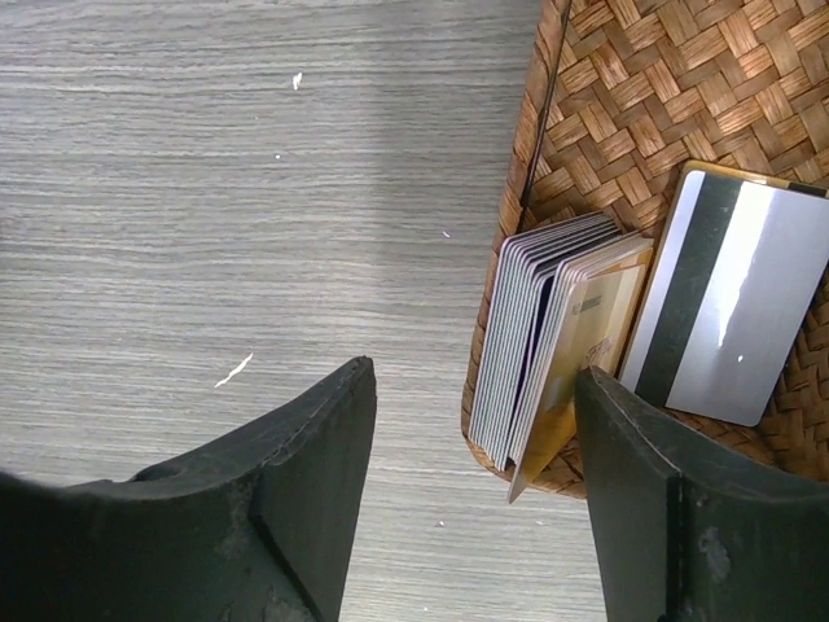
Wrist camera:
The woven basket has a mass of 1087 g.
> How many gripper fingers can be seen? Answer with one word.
Two
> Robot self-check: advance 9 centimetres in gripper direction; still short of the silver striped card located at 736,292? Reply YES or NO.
NO
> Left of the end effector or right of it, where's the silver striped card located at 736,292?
right
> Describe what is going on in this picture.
A gripper is positioned over the edge of a brown woven basket on a grey wood-grain surface. Inside the basket, a stack of cards stands on edge against the side, with a yellow-orange card at its front. Another card, silver with a dark stripe, rests beside the stack.
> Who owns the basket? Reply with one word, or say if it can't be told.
Unknown
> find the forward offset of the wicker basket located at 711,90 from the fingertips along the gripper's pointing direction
9.3 centimetres
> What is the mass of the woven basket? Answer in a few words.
1087 g
